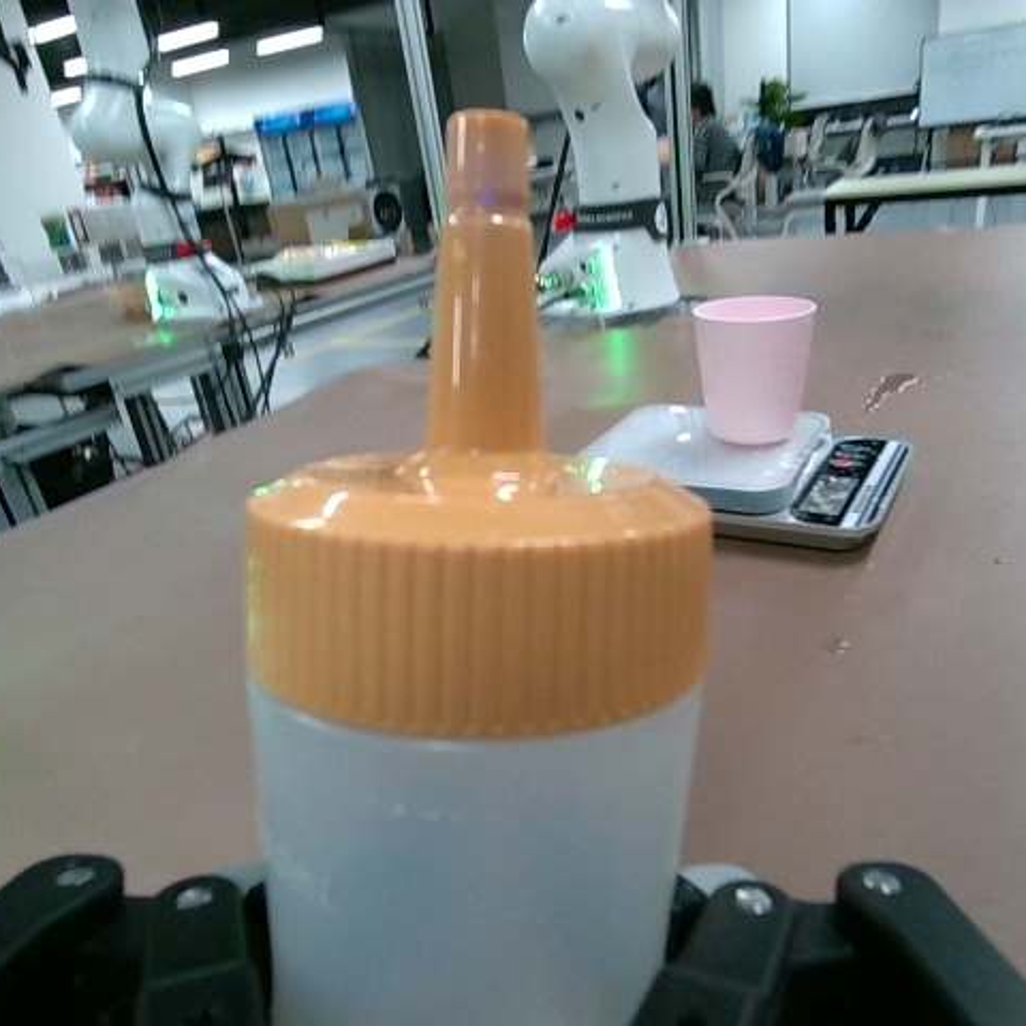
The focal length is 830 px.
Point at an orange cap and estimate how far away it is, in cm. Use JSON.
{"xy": [479, 586], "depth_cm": 6.7}
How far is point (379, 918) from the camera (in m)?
0.074
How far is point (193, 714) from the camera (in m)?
0.402
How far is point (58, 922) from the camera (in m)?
0.093
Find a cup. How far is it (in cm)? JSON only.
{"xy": [751, 336], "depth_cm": 49.7}
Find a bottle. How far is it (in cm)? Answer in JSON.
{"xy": [475, 640], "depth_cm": 6.7}
